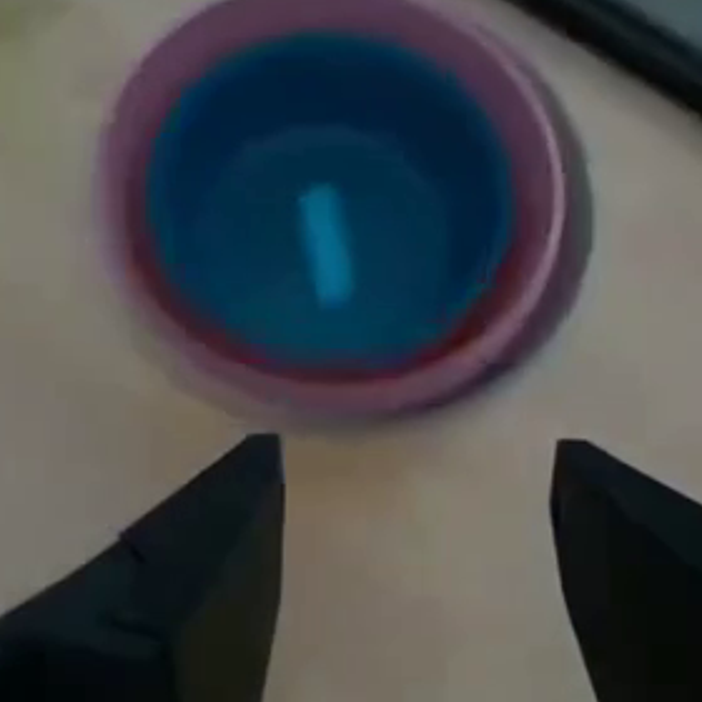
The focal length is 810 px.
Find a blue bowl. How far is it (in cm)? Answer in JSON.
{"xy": [332, 199], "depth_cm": 30.0}
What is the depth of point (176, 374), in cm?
33.0
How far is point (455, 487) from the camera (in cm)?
32.5
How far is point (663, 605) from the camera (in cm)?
7.1
